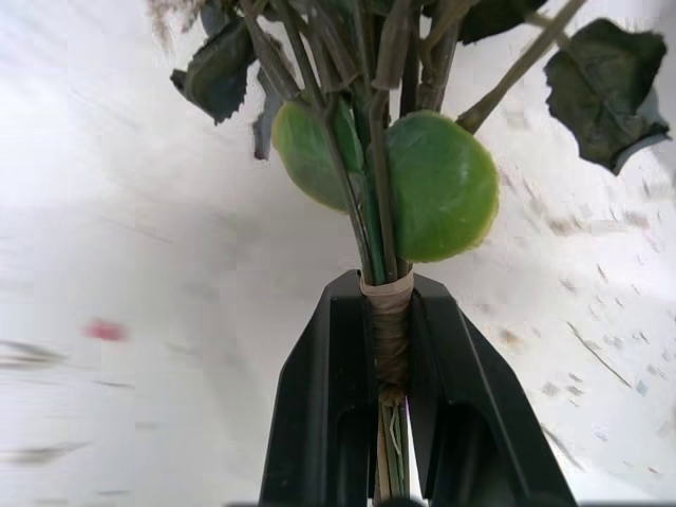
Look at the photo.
Which of these two is further from the camera: pixel column 231, row 325, pixel column 434, row 298? Reply in plain English.
Pixel column 231, row 325 is further.
what is distance between pixel column 231, row 325 and pixel column 378, row 213
I need it in metres. Reply in plain English.
Close to 0.088 metres.
Not the pixel distance, the real one: how far is pixel column 577, row 315 from pixel column 573, row 236 in metres? Reply in plain English.
roughly 0.033 metres
Say the depth of pixel column 577, row 315. I need it in metres. Reply in plain English.
Approximately 0.169 metres.
Checking: how far is pixel column 534, row 165 from my camera right now in metres? Reply in plain English.
It's about 0.167 metres away.
Find the distance between pixel column 378, row 213 and the camera. I need it in metres. Reply in plain English.
The depth is 0.079 metres.
